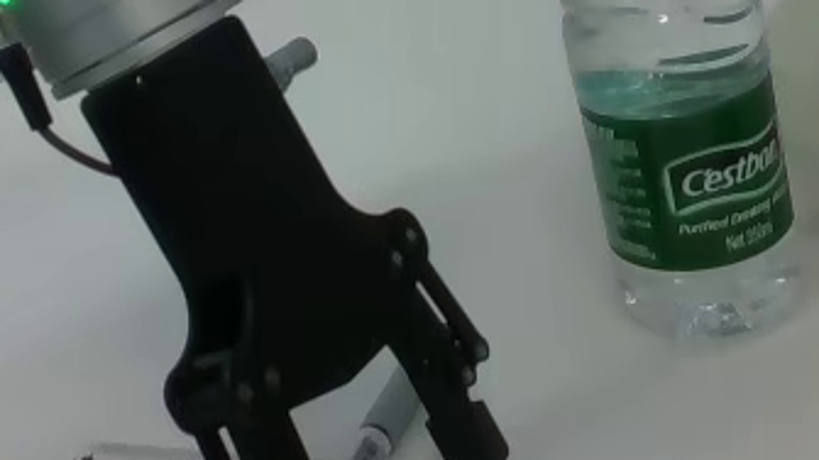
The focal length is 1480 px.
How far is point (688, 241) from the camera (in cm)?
45.1
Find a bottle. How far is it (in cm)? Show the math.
Location: (666, 23)
Opposite edges: (573, 71), (763, 33)
Span in the image = √((763 - 573)² + (71 - 33)²) = 194 px
Real span ≈ 5.6 cm
Depth = focal length × real span / span in the image = 1480 × 5.6 / 194 = 42.7 cm
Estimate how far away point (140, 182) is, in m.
0.359
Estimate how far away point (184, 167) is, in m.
0.352
